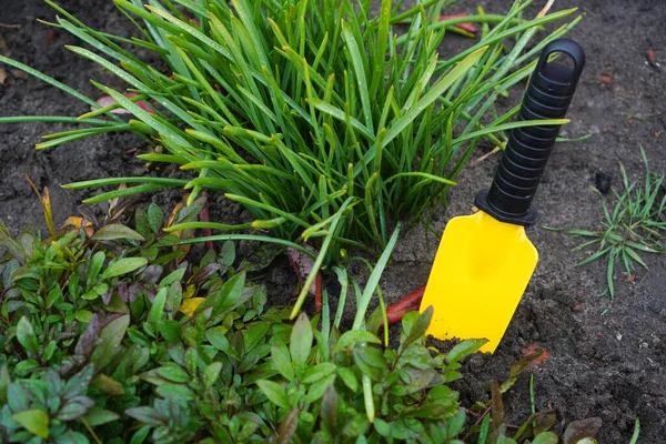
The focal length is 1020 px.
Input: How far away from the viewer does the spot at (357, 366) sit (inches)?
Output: Roughly 24.3 inches from the viewpoint.
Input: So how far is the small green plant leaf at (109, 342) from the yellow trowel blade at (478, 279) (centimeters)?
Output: That's roughly 25.6 centimeters.
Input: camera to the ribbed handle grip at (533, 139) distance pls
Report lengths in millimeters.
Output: The depth is 608 millimeters.
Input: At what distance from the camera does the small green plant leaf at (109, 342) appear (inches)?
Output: That's 24.3 inches.
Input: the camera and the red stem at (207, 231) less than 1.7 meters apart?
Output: Yes.
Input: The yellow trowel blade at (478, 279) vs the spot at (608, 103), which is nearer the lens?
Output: The yellow trowel blade at (478, 279) is in front.
